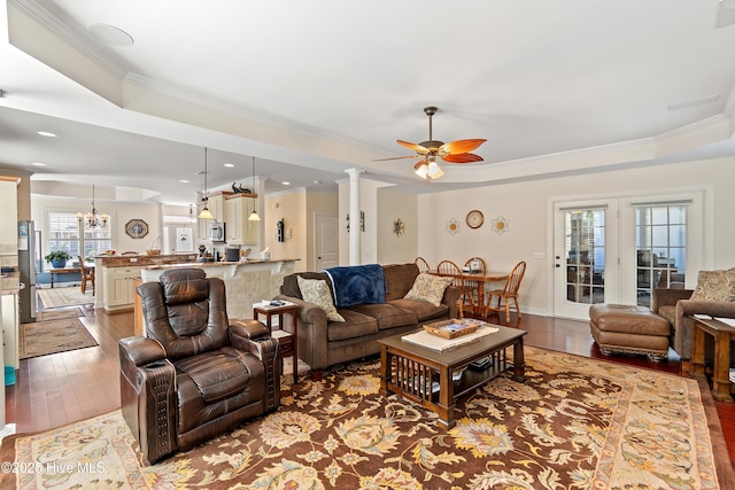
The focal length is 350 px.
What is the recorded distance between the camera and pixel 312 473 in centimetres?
197

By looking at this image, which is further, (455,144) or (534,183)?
(534,183)

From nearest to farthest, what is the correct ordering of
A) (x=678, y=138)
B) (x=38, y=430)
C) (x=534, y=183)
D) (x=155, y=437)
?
(x=155, y=437)
(x=38, y=430)
(x=678, y=138)
(x=534, y=183)

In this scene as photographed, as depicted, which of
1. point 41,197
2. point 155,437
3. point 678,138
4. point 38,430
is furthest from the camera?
point 41,197

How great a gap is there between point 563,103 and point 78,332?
6.76 meters

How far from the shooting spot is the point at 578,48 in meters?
2.38

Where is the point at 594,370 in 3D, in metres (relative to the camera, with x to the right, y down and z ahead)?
(2.25, 1.24, 3.43)

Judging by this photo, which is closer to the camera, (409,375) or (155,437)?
(155,437)

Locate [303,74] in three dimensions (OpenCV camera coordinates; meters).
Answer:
(-0.50, -1.35, 2.72)

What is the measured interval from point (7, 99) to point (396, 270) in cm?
406

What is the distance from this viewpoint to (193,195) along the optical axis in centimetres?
900

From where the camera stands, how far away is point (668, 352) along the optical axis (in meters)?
3.86

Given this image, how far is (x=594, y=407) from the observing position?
2.68 meters

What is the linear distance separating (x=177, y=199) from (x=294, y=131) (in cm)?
740

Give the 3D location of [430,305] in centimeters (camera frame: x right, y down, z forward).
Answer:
(77, 75, 427)

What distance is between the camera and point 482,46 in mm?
2346

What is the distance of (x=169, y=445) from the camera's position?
6.79 feet

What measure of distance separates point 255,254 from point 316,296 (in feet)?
12.6

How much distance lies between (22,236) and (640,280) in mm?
9020

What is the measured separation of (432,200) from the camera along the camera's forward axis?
7.55 metres

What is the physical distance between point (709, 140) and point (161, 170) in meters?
7.72

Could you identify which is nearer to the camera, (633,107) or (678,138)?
(633,107)

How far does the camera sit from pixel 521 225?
6.21 meters
